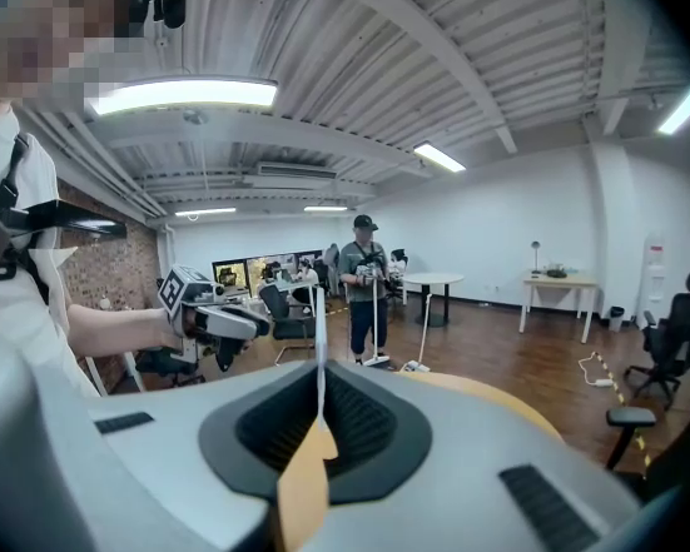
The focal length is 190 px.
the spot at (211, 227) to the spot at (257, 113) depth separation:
2.6 meters
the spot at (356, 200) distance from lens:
5.4 meters
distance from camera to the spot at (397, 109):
1.8 meters
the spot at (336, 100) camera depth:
1.6 meters
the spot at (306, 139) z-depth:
2.0 meters
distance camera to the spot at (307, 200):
5.2 meters
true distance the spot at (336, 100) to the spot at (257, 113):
0.9 meters
